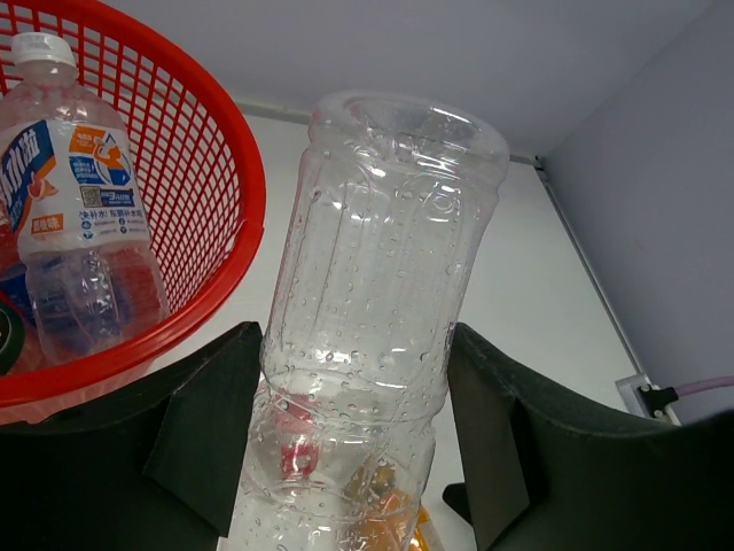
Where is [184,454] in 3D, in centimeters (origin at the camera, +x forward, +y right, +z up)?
(8.7, -3.6, -3.4)

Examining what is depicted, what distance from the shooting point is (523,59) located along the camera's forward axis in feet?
2.232

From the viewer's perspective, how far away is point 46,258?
0.833 feet

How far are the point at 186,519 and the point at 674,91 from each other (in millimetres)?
878

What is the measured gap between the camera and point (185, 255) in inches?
13.01

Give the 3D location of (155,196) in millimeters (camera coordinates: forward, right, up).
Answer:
(341, -164, 65)

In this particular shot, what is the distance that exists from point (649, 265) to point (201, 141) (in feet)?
2.377

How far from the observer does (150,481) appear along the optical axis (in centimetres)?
7.4

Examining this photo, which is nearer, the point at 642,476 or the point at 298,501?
the point at 642,476

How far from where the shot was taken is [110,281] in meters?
0.267

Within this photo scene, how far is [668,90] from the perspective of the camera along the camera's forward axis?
0.712m

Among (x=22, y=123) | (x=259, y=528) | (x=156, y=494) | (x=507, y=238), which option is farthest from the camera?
(x=507, y=238)

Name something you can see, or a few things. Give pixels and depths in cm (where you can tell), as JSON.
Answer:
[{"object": "bin", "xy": [218, 218], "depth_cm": 29.3}, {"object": "clear label-less bottle", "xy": [379, 276]}]

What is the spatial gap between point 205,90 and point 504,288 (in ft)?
1.636

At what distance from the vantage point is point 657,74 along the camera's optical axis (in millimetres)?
727

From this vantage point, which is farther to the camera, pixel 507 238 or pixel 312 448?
pixel 507 238

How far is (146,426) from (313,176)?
101mm

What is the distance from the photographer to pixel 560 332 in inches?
26.36
